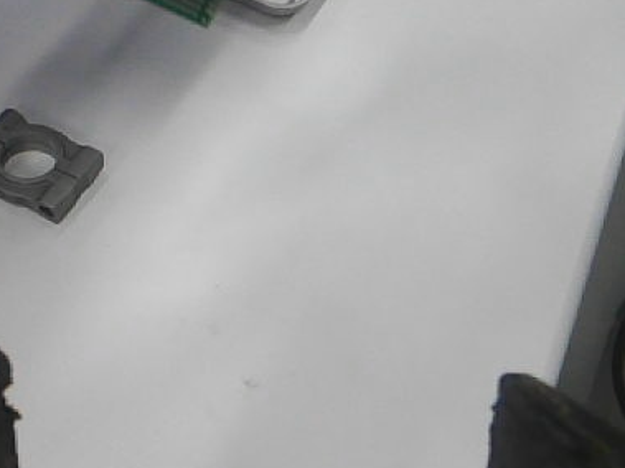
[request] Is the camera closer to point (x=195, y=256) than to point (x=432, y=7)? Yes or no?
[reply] yes
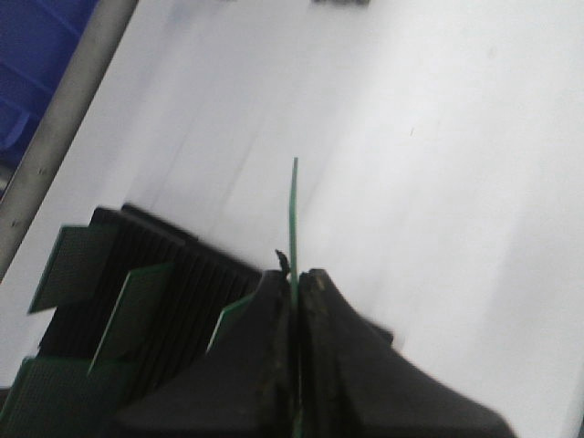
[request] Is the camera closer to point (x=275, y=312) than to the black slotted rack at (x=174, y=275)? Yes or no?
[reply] yes
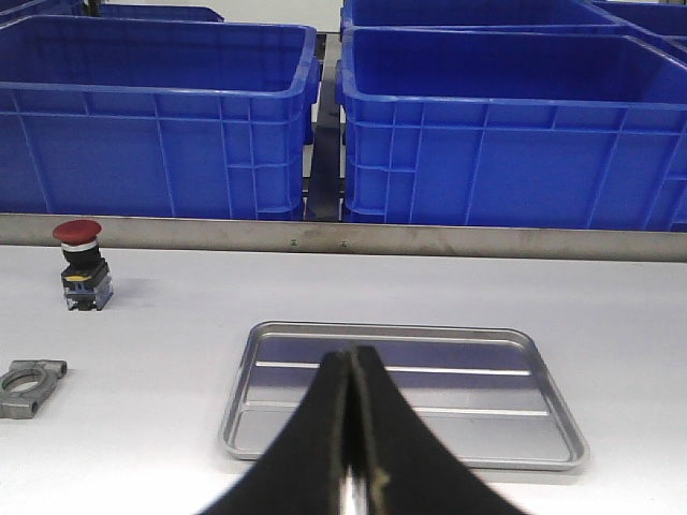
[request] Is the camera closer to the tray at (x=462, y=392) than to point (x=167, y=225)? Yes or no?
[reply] yes
